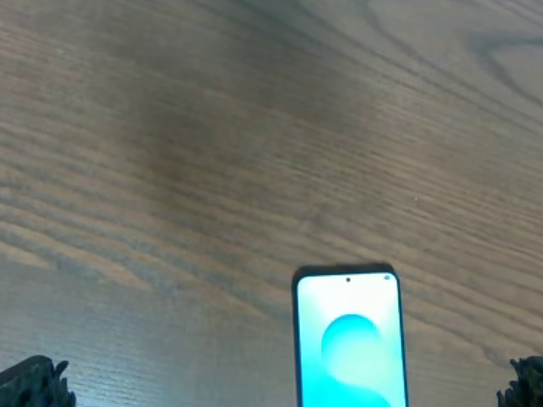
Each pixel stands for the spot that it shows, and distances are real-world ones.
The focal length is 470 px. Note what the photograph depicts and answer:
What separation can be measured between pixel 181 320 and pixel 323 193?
0.423 ft

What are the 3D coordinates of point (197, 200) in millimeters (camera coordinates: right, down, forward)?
(-48, -2, 312)

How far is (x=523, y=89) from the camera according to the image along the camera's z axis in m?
0.39

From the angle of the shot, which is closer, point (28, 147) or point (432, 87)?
point (28, 147)

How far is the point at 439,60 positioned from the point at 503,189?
0.12 meters

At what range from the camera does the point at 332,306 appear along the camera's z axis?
311mm

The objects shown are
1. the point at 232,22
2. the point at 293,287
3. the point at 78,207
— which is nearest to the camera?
the point at 78,207

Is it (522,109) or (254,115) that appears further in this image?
(522,109)

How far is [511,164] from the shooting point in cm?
37.4

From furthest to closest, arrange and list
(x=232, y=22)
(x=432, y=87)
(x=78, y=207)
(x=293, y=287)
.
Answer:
1. (x=432, y=87)
2. (x=232, y=22)
3. (x=293, y=287)
4. (x=78, y=207)

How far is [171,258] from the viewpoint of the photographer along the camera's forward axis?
11.86 inches

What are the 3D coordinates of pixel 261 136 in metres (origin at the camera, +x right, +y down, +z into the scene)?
(-0.007, -0.046, 0.330)

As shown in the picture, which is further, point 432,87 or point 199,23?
point 432,87

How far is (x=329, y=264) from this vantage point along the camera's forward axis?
0.32m

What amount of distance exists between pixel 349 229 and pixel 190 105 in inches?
5.49

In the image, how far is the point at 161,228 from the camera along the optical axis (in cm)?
30.3

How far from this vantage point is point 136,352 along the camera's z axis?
0.29 metres

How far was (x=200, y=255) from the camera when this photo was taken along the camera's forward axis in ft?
1.00

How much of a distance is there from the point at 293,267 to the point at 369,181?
0.09 m

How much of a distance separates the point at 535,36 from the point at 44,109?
1.293ft

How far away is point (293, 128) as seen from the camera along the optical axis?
0.34m

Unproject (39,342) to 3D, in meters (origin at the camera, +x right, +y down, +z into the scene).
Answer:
(-0.136, 0.082, 0.275)

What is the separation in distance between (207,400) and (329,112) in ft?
0.70
